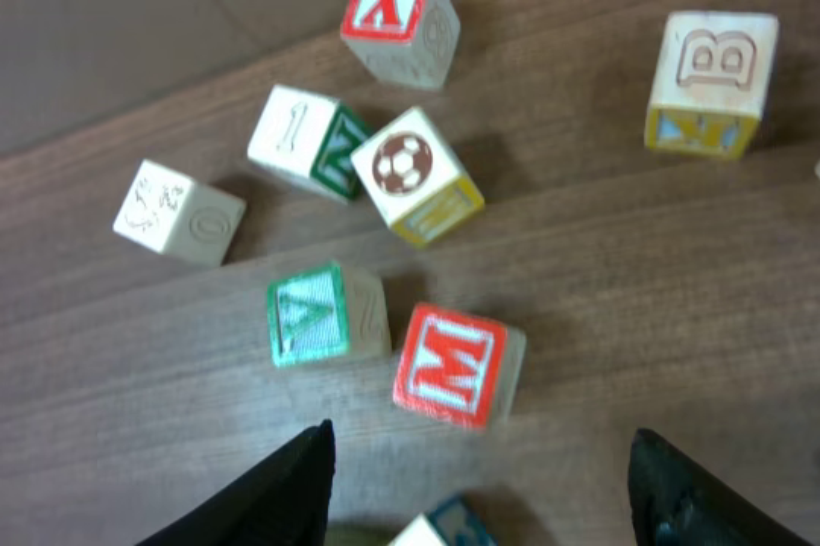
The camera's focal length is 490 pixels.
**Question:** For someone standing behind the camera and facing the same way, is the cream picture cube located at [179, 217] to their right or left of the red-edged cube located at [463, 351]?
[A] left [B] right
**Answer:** [A]

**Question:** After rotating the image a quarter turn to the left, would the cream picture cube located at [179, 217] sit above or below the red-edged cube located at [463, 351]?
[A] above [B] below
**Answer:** [B]

